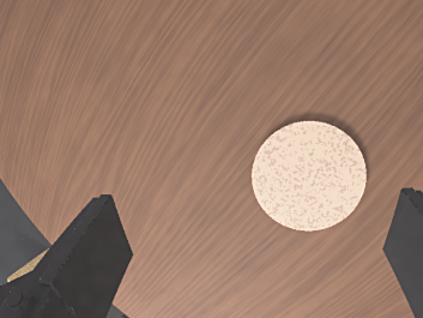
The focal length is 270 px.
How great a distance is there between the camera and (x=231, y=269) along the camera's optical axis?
235 mm

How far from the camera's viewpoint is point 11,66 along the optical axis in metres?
0.274

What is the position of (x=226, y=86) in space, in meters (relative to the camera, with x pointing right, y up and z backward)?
(0.010, 0.053, -0.195)

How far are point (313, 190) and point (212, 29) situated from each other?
5.60 inches

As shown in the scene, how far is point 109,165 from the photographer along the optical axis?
0.817 feet

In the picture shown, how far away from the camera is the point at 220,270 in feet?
0.786

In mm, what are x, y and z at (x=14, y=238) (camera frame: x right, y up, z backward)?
(-1718, -659, -1849)

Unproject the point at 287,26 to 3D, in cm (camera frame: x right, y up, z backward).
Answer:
(5.1, 9.4, -16.9)

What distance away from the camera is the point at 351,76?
0.536 feet

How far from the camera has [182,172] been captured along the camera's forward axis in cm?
22.4

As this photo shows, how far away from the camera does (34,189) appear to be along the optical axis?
0.307 m

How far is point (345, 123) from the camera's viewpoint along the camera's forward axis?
0.568 ft

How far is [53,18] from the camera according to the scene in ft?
0.769
